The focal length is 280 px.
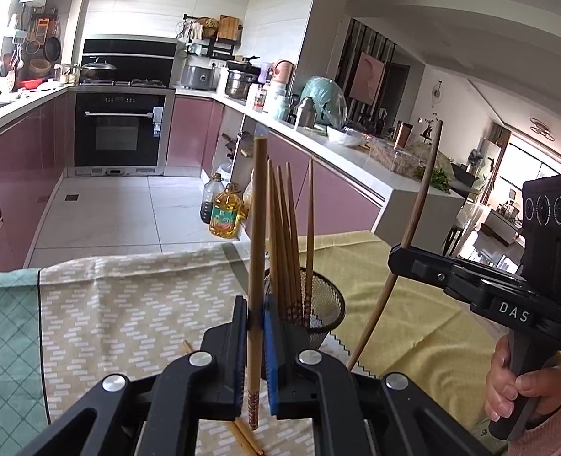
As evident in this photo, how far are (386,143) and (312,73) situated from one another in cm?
98.7

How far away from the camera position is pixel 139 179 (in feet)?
7.107

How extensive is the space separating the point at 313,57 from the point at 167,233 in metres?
1.527

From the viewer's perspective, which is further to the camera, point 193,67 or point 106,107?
point 193,67

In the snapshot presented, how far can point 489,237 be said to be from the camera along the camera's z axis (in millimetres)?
3771

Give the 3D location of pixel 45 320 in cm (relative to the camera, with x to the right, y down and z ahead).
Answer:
(-25.9, 10.4, 22.0)

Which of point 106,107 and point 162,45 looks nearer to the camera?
point 106,107

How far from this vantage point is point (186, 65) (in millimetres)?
2221

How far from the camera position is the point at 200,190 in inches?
89.15

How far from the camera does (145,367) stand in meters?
0.233

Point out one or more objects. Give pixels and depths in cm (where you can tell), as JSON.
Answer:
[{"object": "pale wooden chopstick", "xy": [258, 219]}, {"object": "patterned tablecloth", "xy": [114, 301], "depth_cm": 28.1}, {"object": "black mesh holder", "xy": [327, 306]}]

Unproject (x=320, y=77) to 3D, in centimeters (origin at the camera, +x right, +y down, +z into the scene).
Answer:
(28.1, -98.0, 164.1)

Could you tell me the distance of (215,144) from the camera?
7.152ft

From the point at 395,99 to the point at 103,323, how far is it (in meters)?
4.715

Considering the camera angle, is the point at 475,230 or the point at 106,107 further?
the point at 475,230

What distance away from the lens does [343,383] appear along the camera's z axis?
0.068m

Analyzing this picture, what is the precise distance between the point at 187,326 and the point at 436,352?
0.364 m

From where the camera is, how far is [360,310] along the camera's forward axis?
1.333 feet
